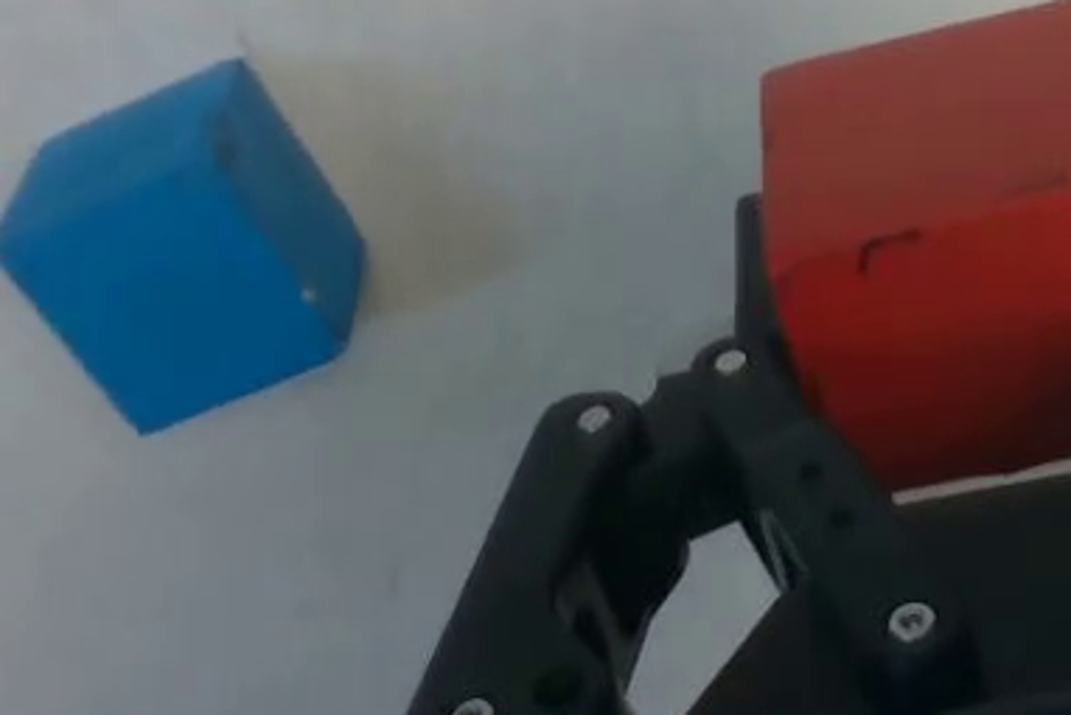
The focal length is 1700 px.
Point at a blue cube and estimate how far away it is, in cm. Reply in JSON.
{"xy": [178, 245], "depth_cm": 33.2}
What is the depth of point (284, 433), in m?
0.417
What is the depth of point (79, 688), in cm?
45.7
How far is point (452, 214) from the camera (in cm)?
38.8
